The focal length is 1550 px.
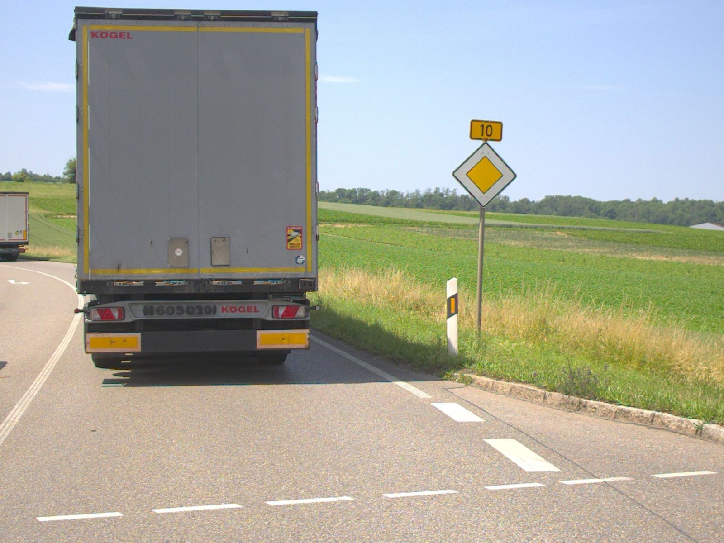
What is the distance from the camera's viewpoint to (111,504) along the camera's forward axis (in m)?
9.24

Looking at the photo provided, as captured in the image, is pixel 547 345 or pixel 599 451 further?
pixel 547 345

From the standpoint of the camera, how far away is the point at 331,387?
16.5 metres

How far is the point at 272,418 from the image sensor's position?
45.1 feet

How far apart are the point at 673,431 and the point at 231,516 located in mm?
4926

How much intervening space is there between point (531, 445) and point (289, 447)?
6.15 ft

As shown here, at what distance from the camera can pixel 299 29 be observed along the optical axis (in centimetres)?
1595

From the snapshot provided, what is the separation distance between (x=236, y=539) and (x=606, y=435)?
16.6 ft

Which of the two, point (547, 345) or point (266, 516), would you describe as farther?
point (547, 345)

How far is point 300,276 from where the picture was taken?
1599 centimetres

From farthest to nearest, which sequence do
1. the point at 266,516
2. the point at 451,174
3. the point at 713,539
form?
1. the point at 451,174
2. the point at 266,516
3. the point at 713,539

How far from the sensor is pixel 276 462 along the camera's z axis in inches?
435

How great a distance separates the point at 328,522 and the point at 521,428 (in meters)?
4.55

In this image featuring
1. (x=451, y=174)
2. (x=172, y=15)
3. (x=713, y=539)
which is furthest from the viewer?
(x=451, y=174)

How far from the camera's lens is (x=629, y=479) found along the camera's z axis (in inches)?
406

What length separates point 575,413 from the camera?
14.1 meters

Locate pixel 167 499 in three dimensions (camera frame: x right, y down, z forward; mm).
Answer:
(-1185, 1376, 9422)

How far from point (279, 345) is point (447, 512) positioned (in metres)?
7.11

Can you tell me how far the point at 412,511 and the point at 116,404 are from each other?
22.5ft

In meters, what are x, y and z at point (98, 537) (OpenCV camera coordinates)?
(-1.38, 1.39, 8.13)

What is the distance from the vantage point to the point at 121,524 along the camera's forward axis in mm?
8610

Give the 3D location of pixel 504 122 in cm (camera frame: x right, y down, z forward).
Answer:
(175, -182, 1911)

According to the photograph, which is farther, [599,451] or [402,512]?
[599,451]
